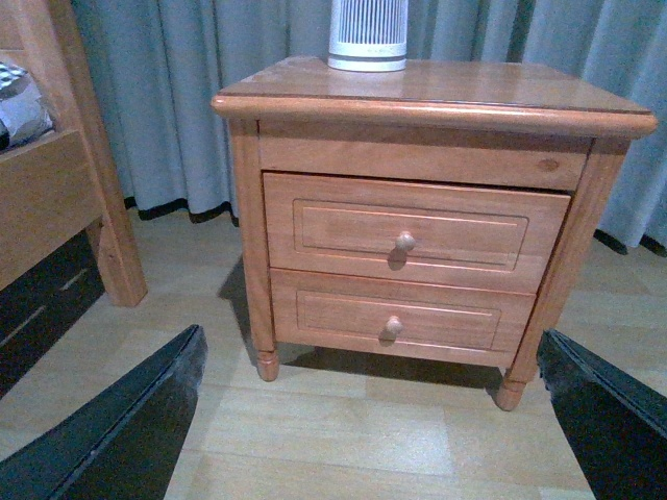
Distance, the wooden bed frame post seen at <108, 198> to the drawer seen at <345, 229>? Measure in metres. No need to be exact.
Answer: roughly 0.50 m
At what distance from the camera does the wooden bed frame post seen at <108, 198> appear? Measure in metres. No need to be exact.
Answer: roughly 0.76 m
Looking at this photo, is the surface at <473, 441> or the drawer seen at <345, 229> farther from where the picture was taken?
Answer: the surface at <473, 441>
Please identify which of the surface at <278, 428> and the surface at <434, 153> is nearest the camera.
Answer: the surface at <434, 153>
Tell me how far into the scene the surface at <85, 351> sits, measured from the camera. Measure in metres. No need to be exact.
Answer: roughly 0.80 m
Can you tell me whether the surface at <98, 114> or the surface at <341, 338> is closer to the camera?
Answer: the surface at <341, 338>
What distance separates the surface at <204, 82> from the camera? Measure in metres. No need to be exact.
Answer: roughly 1.05 m
